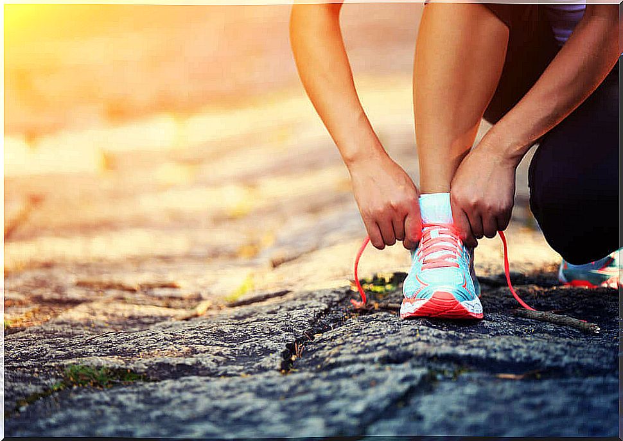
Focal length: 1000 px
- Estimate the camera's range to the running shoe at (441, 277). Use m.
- 1.258 m.
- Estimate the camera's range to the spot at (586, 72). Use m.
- 1.224 m.
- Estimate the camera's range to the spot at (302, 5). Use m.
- 1.360 m.
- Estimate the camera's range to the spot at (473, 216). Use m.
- 1.271 m.
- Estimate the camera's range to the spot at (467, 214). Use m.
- 1.275 m.
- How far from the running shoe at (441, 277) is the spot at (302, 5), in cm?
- 41.9 cm.
